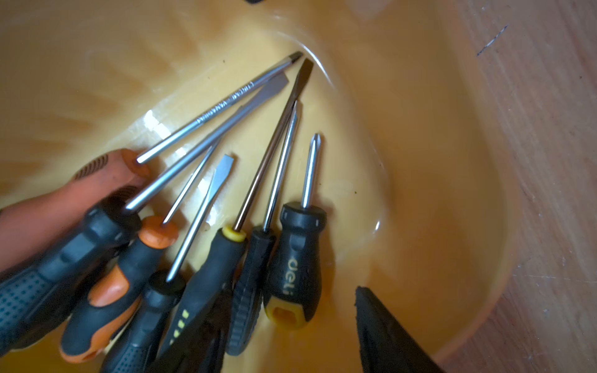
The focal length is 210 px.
sideways move to the shallow yellow plastic storage box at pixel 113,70 = 100 mm to the left.
TCP advance needed to reach the screwdriver at pixel 293,277 = 31 mm.
forward TCP travel left to the shallow yellow plastic storage box = 64 mm.
wrist frame vert delta from the gripper axis to the shallow yellow plastic storage box = 88 mm up.
